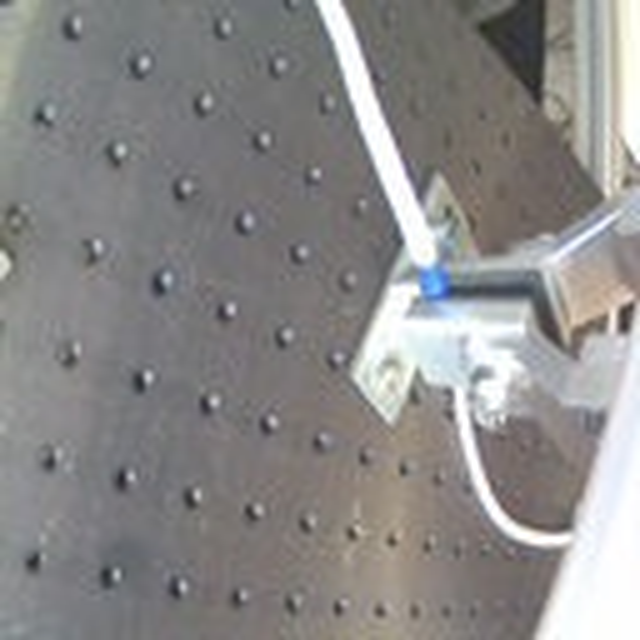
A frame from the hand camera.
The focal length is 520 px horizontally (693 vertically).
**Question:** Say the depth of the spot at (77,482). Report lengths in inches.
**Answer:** 5.6 inches

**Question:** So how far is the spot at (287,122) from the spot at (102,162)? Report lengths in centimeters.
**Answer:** 7.0 centimeters

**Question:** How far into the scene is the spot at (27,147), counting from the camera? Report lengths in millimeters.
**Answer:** 135 millimeters

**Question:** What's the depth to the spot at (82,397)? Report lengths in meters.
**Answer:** 0.144 meters

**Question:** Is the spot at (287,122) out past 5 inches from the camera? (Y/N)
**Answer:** Y

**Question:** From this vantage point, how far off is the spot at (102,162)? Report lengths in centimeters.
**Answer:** 14.9 centimeters

